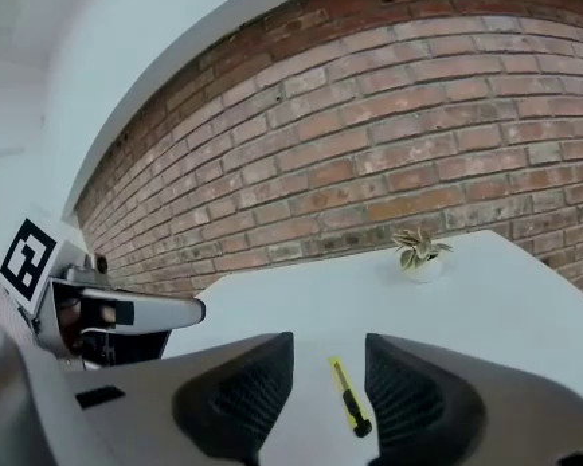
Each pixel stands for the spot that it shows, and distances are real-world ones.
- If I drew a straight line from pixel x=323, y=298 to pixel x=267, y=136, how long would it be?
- Somewhere around 41.8 centimetres.
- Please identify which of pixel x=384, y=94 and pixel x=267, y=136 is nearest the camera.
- Going with pixel x=384, y=94.
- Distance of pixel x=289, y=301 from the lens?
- Roughly 38.5 centimetres.
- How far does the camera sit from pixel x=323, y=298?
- About 35.4 centimetres from the camera.
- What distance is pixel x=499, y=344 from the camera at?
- 12.0 centimetres, roughly.
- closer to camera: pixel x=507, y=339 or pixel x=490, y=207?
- I'd say pixel x=507, y=339.
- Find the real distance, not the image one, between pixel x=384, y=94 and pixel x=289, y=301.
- About 48.8 centimetres apart.
